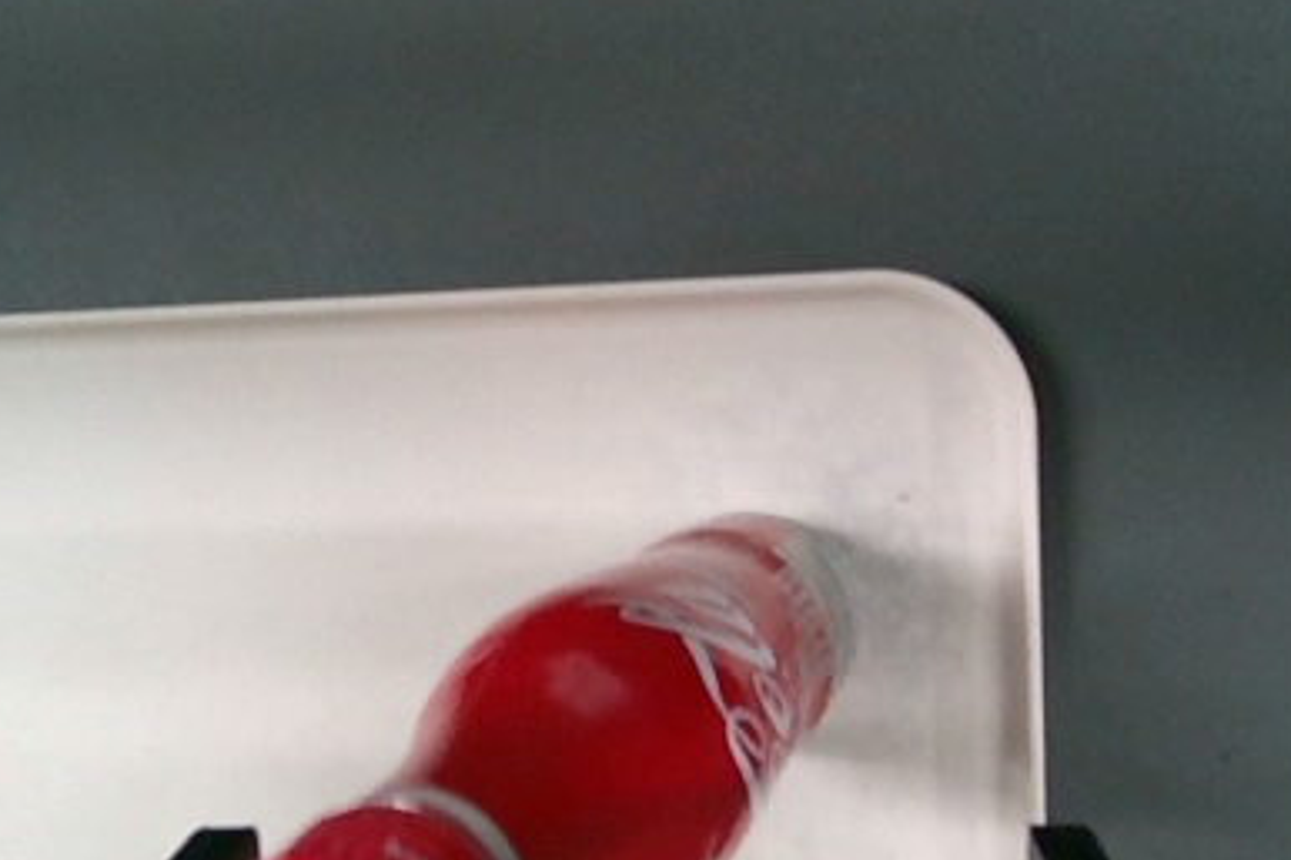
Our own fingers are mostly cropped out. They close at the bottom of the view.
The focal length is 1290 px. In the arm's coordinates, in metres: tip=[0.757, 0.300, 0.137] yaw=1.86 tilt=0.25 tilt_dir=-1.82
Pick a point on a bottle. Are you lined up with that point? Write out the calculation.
Bottle: at (597, 774)
Where the gripper would land: (629, 853)
Gap right in the picture ≈ -0.003 m
Gap up in the picture ≈ 0.009 m
Picture right, in the arm's axes = (cos(yaw), sin(yaw)) = (cos(1.86), sin(1.86)) = (-0.285, 0.958)
Picture up, in the arm's axes = (-sin(yaw), cos(yaw)) = (-0.958, -0.285)
Move = gap right * picture right + gap up * picture up = -0.003 * (-0.285, 0.958) + 0.009 * (-0.958, -0.285) = (-0.008, -0.005) m
Goal = tip + move = (0.757, 0.300) + (-0.008, -0.005) = (0.749, 0.295) m
Length of the move = sqrt((-0.008)^2 + (-0.005)^2) = 0.009 m
Lined up (within 0.02 m)? 0.009 < 0.02, so yes
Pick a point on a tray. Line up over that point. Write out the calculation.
Tray: at (25, 580)
Where the gripper would land: (629, 853)
Gap right in the picture ≈ -0.216 m
Gap up in the picture ≈ 0.010 m
Picture right, in the arm's axes = (cos(yaw), sin(yaw)) = (cos(1.86), sin(1.86)) = (-0.285, 0.958)
Picture up, in the arm's axes = (-sin(yaw), cos(yaw)) = (-0.958, -0.285)
Move = gap right * picture right + gap up * picture up = -0.216 * (-0.285, 0.958) + 0.010 * (-0.958, -0.285) = (0.052, -0.210) m
Goal = tip + move = (0.757, 0.300) + (0.052, -0.210) = (0.809, 0.090) m
Length of the move = sqrt(0.052^2 + (-0.210)^2) = 0.216 m
Lined up to begin with (within 0.02 m)? 0.216 >= 0.02, so no
